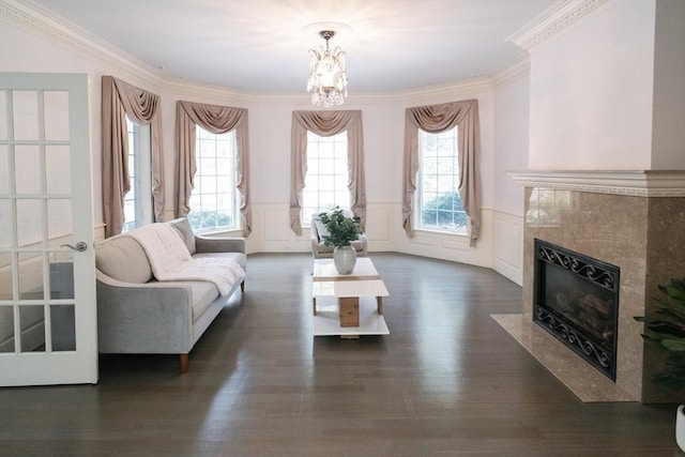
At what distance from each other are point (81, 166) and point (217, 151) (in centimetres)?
511

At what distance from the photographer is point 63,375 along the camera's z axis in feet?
11.1

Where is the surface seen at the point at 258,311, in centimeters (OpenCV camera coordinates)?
(-87, 87, 519)

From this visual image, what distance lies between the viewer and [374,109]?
28.6ft

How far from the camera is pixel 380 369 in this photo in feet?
12.0

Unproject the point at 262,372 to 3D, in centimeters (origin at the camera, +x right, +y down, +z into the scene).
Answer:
(-58, 104, 361)

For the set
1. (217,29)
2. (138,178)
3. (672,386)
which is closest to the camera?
(672,386)

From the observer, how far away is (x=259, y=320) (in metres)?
4.89

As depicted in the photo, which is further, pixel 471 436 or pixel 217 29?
pixel 217 29

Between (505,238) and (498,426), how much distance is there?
173 inches

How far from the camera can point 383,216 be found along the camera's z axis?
8.92m

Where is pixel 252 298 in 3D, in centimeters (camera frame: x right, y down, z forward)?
(-104, 80, 575)

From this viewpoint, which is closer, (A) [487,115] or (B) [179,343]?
(B) [179,343]

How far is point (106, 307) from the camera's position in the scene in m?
3.55

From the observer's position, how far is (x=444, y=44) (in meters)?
5.32

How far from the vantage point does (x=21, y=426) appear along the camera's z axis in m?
2.85

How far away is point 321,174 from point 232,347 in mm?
5194

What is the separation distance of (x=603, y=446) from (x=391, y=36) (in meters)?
4.00

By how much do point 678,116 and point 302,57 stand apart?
4.06 metres

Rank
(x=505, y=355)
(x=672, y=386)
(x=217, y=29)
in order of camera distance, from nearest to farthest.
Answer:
(x=672, y=386) < (x=505, y=355) < (x=217, y=29)

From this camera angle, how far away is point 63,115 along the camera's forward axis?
3275mm

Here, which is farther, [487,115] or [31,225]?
[487,115]

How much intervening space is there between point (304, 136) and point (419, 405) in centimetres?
627
